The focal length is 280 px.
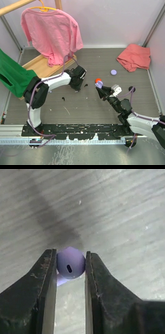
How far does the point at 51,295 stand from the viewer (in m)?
0.106

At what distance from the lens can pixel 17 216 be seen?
0.480 ft

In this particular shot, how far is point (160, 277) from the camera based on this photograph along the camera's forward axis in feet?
0.592

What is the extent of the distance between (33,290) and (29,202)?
0.064 m

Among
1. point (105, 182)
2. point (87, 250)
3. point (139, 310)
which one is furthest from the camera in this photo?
point (87, 250)

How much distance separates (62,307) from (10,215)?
7.5cm

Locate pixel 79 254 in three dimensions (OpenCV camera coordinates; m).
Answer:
(-0.002, 0.001, 0.143)

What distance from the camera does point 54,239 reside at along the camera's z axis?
0.514ft

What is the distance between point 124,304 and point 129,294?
10 millimetres

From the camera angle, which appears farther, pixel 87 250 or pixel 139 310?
pixel 87 250

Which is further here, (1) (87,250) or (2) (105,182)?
(1) (87,250)

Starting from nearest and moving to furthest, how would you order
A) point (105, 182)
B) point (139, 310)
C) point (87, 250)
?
1. point (139, 310)
2. point (105, 182)
3. point (87, 250)

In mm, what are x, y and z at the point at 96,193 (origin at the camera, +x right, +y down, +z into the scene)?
(7, -30, 142)

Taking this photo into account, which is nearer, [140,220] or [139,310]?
[139,310]

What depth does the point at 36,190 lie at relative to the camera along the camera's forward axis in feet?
0.455

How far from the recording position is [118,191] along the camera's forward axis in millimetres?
143

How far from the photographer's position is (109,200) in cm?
14.6

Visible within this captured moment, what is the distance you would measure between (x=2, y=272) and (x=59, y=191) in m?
0.062

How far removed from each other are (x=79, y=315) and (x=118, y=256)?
0.053m

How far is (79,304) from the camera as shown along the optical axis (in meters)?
0.188

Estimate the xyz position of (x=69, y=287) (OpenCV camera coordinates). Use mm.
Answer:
(-8, 22, 178)

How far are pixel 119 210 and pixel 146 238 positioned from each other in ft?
0.084

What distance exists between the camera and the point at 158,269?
0.580ft
